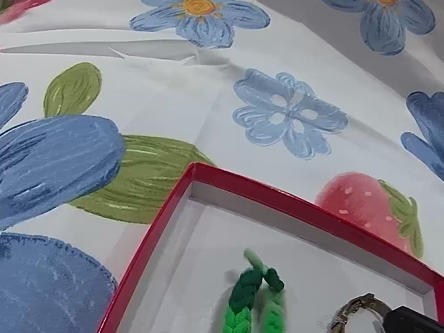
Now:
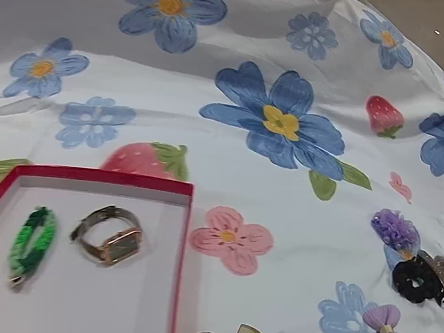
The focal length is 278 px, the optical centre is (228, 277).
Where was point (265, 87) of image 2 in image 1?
out of view
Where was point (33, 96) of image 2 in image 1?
[189, 40]
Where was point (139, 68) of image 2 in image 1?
[334, 54]
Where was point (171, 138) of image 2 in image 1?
[394, 178]
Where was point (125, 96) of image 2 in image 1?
[324, 87]
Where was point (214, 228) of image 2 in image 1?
out of view
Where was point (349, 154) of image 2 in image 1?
out of view
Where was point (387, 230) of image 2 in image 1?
out of view
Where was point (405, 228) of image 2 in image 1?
out of view
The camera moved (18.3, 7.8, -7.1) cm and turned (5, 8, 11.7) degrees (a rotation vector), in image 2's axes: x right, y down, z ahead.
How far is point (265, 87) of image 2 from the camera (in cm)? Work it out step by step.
In image 1: out of view, so can't triangulate
Estimated depth: about 42.8 cm
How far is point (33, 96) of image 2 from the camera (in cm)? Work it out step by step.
In image 1: (189, 40)
Lens distortion: too large to triangulate
Estimated depth: about 26.8 cm
